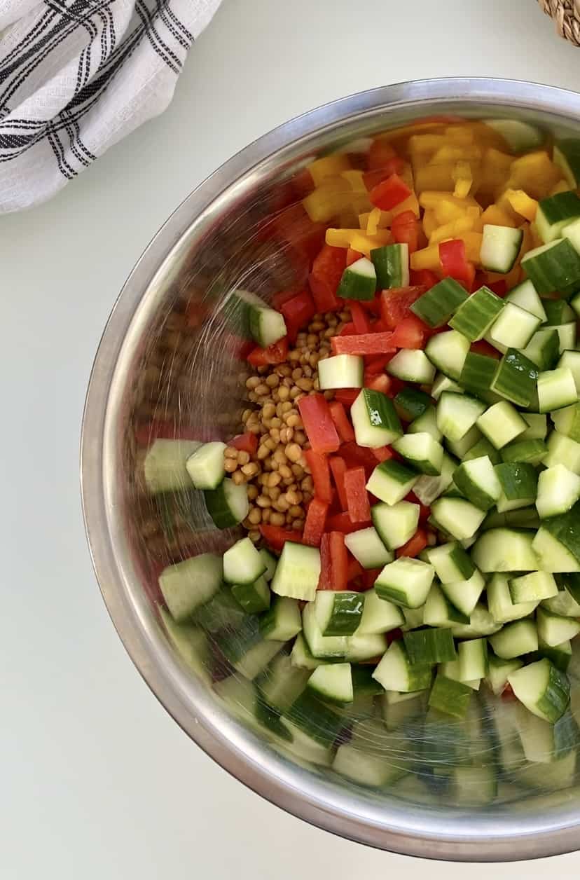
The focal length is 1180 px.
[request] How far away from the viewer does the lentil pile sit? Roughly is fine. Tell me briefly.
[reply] 0.45 meters or so.
